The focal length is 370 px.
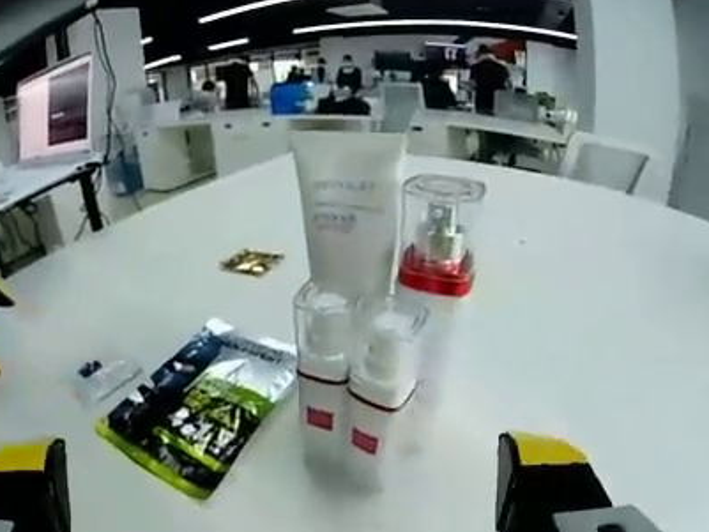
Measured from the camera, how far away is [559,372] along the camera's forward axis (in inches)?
11.42

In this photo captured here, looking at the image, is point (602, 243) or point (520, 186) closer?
point (602, 243)

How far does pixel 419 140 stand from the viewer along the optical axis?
7.286 ft

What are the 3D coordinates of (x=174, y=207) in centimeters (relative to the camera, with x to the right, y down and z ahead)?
(-36.8, -12.4, 70.3)

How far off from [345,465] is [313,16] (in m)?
6.012

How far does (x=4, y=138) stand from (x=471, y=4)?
6588 millimetres

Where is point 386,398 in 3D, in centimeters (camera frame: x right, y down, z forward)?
(1.5, 5.7, 15.7)

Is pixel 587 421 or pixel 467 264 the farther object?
pixel 587 421

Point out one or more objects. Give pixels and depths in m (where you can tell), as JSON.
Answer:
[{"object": "red-collared pump bottle", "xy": [437, 262], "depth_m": 0.177}, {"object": "white round table", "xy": [642, 345]}, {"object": "dark green-and-blue pouch", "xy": [195, 405], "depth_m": 0.248}, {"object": "white tube", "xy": [347, 214], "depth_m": 0.194}]

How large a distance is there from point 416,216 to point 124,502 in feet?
0.794

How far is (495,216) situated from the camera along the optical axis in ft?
2.089

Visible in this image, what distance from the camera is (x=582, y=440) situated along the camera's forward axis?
22.2 centimetres

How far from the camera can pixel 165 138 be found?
3275 millimetres

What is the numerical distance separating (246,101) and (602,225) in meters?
4.212

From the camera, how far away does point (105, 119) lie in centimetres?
61.3

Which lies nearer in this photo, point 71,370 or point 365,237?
point 365,237

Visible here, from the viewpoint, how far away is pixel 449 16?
454.2cm

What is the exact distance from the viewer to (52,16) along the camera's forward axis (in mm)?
408
